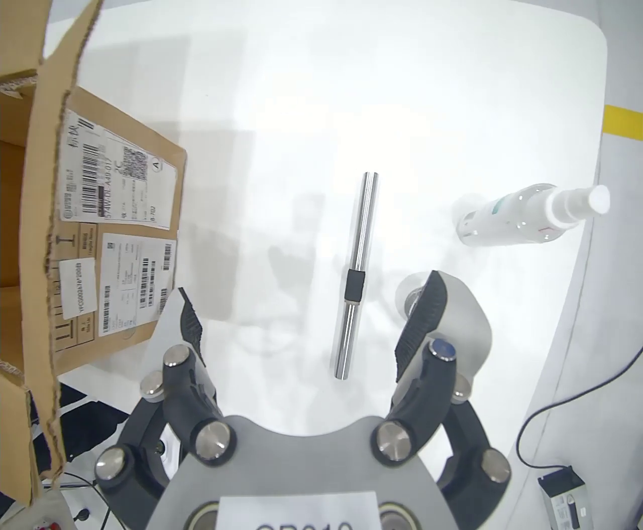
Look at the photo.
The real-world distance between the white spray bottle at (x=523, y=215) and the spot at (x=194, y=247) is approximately 12.9 inches.
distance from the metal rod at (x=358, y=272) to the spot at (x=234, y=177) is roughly 7.3 inches
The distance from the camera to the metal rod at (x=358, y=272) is 10.1 inches.
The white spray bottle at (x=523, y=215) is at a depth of 5.7 inches.
